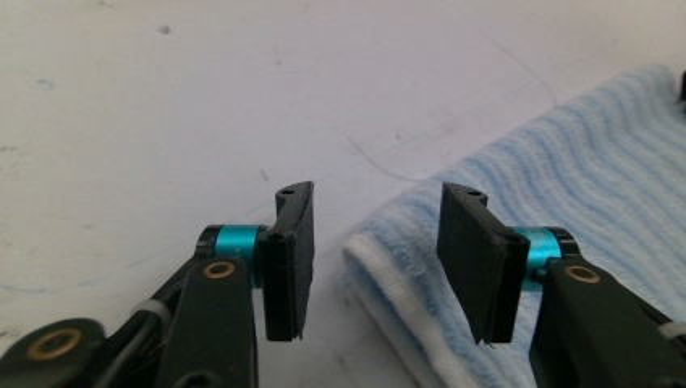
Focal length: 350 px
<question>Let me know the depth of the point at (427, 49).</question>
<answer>214 mm</answer>
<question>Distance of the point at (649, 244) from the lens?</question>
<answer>155 mm</answer>
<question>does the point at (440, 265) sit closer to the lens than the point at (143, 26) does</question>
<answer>yes</answer>
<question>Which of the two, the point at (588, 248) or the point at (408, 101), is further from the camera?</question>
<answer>the point at (408, 101)</answer>
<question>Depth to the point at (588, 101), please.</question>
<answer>196 mm</answer>
